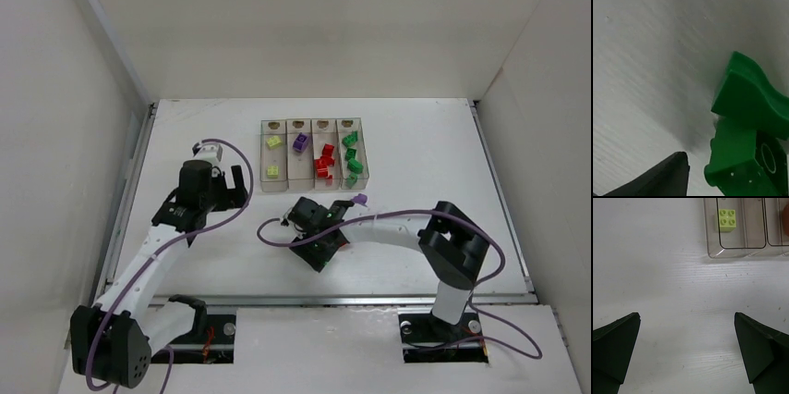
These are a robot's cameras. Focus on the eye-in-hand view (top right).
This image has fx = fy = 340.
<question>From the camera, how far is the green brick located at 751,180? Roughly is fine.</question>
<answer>about 12 centimeters</answer>
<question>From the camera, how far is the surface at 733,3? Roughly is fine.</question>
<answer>about 12 centimeters</answer>
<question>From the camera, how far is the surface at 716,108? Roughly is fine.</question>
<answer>about 13 centimeters</answer>
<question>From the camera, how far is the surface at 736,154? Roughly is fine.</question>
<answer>about 12 centimeters</answer>
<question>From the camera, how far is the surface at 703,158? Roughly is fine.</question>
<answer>about 16 centimeters</answer>
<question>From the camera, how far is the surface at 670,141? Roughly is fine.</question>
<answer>about 16 centimeters</answer>
